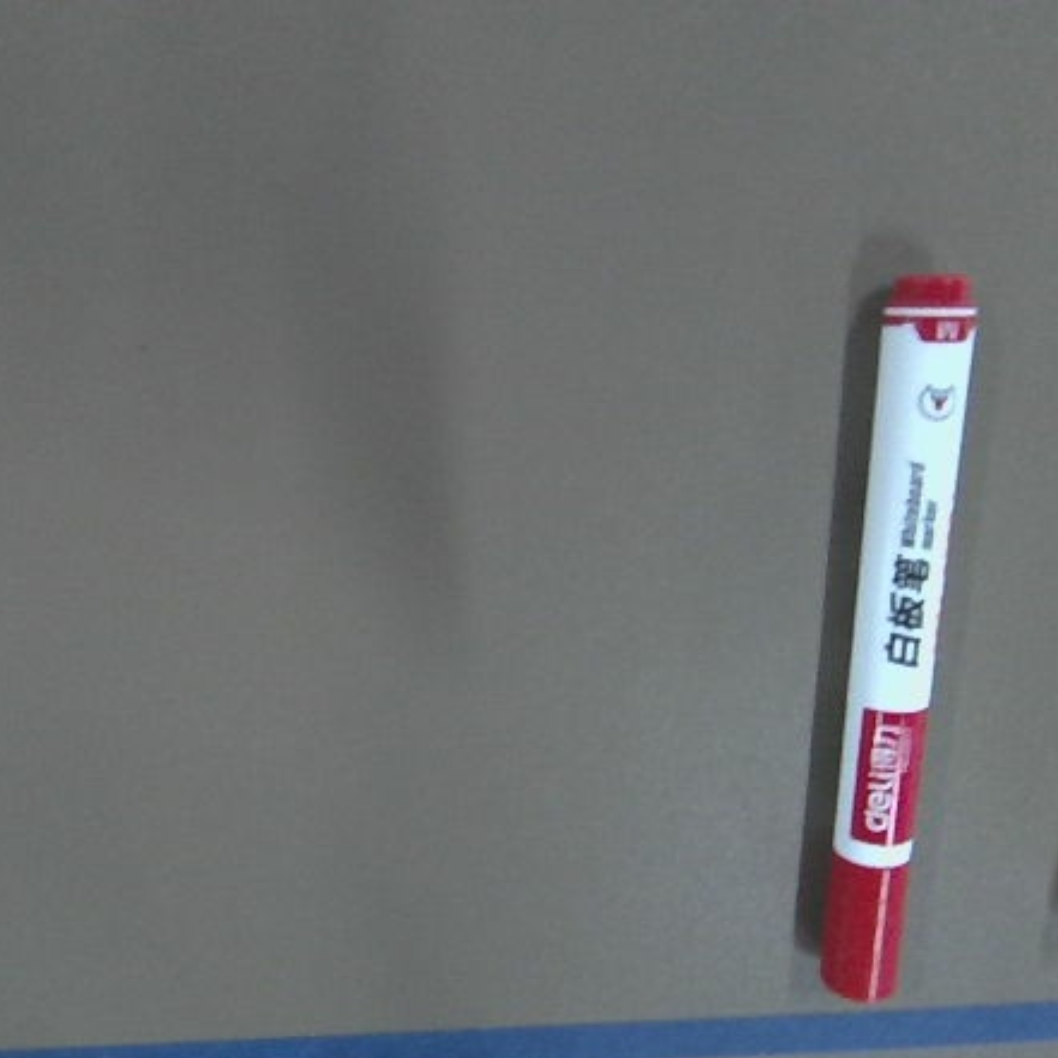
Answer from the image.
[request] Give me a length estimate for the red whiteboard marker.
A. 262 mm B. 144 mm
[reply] B
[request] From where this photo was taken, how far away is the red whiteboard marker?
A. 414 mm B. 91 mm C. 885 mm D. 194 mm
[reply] D
